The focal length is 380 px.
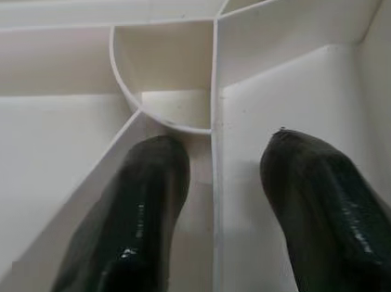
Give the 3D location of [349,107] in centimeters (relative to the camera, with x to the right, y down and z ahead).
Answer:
(5.1, -1.3, 12.2)

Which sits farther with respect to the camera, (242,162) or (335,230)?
(242,162)

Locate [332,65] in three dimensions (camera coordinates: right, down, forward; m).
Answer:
(0.048, -0.028, 0.130)

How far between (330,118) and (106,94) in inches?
3.06

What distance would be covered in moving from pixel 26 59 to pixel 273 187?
9.6 cm

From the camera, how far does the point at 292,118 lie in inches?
4.85

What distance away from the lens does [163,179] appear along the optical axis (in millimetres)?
75

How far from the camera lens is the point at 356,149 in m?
0.11

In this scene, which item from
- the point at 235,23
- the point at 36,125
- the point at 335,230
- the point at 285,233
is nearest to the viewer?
the point at 335,230

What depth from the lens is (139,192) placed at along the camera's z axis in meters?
0.07

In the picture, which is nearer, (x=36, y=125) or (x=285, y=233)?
(x=285, y=233)

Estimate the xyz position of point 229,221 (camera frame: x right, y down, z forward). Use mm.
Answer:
(9, 20, 102)

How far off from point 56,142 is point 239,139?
66mm

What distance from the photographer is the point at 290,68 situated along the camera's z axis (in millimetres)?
132

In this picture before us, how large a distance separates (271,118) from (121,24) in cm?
5.7

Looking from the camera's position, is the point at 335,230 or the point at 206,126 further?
the point at 206,126

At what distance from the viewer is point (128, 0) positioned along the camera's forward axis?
0.532ft

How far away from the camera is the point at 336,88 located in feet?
0.41

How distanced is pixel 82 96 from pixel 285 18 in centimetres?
7.6

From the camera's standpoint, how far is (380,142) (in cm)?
11.2

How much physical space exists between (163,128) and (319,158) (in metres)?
0.05

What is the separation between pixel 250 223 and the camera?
0.337 ft

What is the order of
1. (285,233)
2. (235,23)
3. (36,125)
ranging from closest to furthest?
(285,233), (235,23), (36,125)
